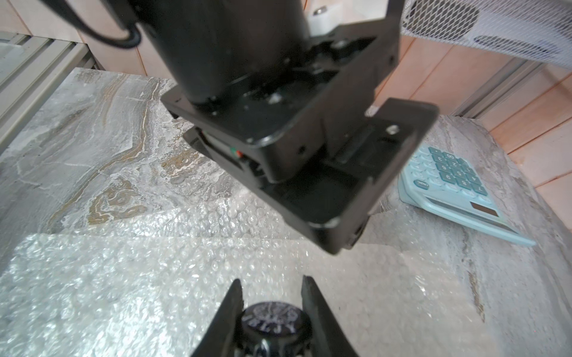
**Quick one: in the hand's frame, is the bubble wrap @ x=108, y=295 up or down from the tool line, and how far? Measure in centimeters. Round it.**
6 down

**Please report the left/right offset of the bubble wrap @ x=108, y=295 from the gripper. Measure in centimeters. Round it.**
13 left

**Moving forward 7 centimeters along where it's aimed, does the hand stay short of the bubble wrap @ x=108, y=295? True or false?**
false

